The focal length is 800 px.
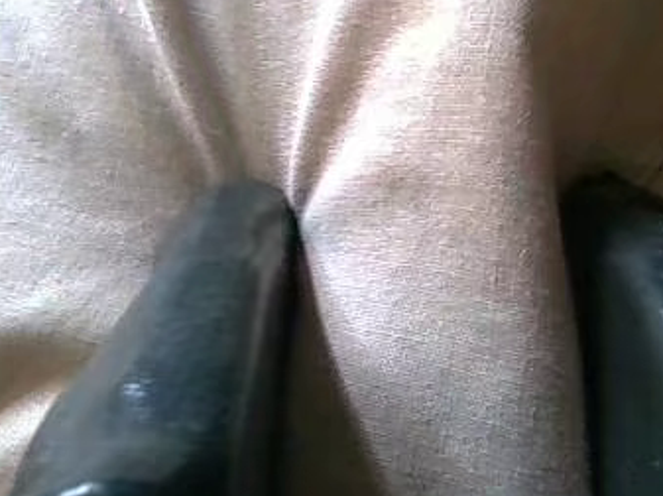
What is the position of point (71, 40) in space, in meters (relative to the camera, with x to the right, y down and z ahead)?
(-0.032, -0.025, 0.100)

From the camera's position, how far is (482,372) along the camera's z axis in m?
0.072

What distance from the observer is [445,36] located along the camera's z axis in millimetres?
76

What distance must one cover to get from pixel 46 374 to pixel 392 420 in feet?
0.155

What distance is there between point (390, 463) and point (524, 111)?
0.035 meters

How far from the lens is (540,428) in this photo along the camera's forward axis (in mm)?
70

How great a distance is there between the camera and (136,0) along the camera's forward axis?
9.7 cm

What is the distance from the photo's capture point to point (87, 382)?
0.204ft

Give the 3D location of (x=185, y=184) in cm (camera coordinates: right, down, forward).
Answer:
(-1.7, -0.8, 9.6)

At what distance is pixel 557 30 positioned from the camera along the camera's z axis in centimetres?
7.4

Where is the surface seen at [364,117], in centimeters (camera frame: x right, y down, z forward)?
(0.4, -1.3, 8.2)

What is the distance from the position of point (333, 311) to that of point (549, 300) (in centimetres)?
2.1

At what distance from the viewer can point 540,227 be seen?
73 mm

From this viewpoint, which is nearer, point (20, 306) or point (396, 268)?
point (396, 268)

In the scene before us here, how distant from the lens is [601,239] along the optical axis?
0.075 meters

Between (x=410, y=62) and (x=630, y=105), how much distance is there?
0.090 ft

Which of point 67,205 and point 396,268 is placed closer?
point 396,268

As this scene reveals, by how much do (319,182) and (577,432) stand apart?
0.119 feet

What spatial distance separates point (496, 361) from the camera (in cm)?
7.2

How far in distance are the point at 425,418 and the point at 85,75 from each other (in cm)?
5.9

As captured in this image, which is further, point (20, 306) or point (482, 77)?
point (20, 306)
